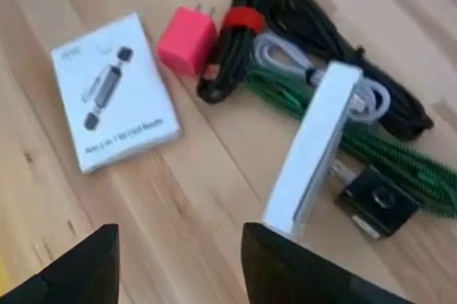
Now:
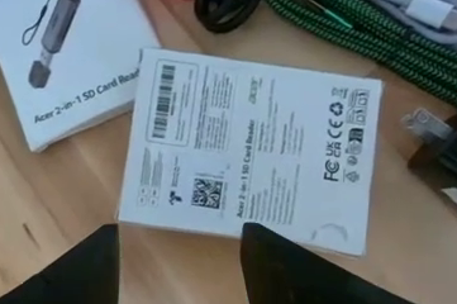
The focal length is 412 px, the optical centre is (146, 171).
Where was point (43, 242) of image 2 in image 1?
[80, 233]
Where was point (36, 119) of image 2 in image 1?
[86, 150]
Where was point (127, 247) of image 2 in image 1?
[136, 242]
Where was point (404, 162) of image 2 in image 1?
[332, 199]
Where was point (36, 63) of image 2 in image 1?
[89, 114]
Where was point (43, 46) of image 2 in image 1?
[95, 103]
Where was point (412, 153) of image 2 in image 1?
[337, 194]
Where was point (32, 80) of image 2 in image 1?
[86, 125]
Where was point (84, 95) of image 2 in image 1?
[119, 136]
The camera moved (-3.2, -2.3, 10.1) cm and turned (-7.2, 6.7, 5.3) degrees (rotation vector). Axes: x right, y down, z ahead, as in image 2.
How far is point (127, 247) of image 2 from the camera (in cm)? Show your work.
Match in image 1: (136, 242)
Lens distortion: small
With the camera's turn undone = (136, 242) rotated by (7.2, -6.7, -5.3) degrees = (92, 193)
Parallax in y = 193 - 247 = -54 px
Pixels from centre = 193 - 171 = 22 px
Depth = (focal length * move down - pixels from centre * move ahead) / parallax = (412 * (-2.3) - 22 * 10.1) / (-54) = (-947.6 - 222.2) / (-54) = -1169.8 / (-54) = 21.7 cm
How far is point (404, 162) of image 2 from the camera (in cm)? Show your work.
Match in image 1: (332, 199)
Lens distortion: small
With the camera's turn undone = (332, 199) rotated by (7.2, -6.7, -5.3) degrees = (276, 133)
Parallax in x = 276 - 404 = -128 px
Pixels from centre = 276 - 146 = 130 px
Depth = (focal length * move right - pixels from centre * move ahead) / parallax = (412 * (-3.2) - 130 * 10.1) / (-128) = (-1318.4 - 1313) / (-128) = -2631.4 / (-128) = 20.6 cm
